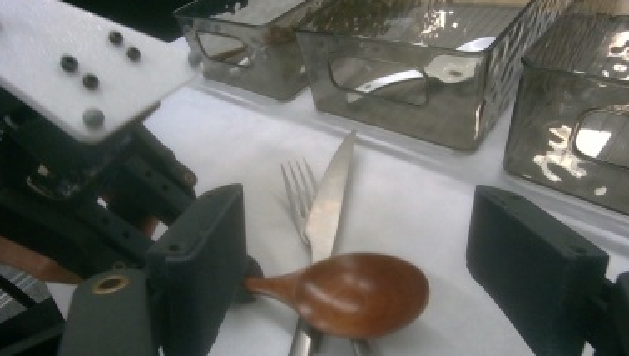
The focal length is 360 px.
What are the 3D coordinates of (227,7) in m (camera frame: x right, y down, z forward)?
(-0.104, -0.204, 0.437)

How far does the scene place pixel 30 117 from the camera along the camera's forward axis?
124mm

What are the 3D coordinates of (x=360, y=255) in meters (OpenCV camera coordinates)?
(0.023, 0.038, 0.177)

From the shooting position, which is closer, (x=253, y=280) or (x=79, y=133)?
(x=79, y=133)

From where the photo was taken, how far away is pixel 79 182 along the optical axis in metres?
0.144

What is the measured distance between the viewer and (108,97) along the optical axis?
119 mm

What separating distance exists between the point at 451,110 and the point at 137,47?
0.606 feet

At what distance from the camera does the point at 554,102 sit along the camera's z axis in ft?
0.585

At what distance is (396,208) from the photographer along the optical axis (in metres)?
0.231

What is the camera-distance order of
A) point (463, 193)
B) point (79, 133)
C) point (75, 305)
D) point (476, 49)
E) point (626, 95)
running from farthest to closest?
point (476, 49), point (463, 193), point (626, 95), point (79, 133), point (75, 305)

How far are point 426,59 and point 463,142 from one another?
6.4 cm

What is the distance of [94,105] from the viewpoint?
4.53 inches

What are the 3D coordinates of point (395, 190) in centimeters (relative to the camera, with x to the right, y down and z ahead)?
(5.5, 0.8, 24.3)

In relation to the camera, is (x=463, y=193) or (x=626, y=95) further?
(x=463, y=193)

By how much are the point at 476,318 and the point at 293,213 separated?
12.7cm

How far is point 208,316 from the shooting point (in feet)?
0.232

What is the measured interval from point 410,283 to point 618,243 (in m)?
0.116

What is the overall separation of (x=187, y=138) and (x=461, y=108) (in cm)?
24.6

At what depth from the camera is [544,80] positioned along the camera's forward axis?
0.175m

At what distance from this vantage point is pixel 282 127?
328 mm

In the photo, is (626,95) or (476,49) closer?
(626,95)

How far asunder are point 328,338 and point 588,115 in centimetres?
17.1

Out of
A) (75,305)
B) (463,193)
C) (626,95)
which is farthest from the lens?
(463,193)
